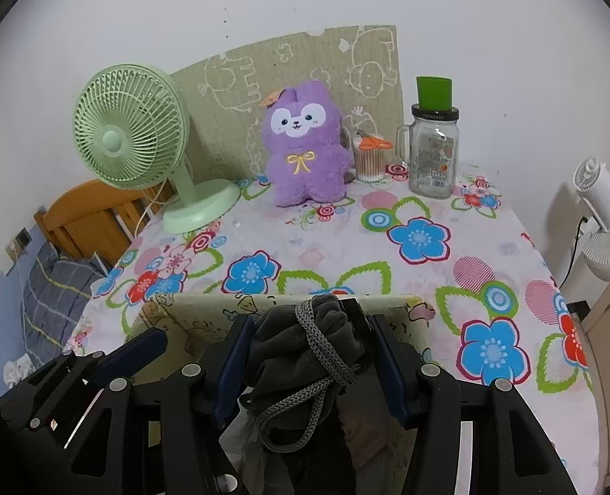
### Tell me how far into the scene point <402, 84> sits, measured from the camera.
37.5 centimetres

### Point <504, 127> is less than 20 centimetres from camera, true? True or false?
false

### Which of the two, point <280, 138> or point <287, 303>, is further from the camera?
point <280, 138>

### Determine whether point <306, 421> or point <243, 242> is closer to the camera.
point <306, 421>

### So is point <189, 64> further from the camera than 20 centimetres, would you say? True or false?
true

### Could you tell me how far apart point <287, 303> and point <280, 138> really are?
31.1 centimetres

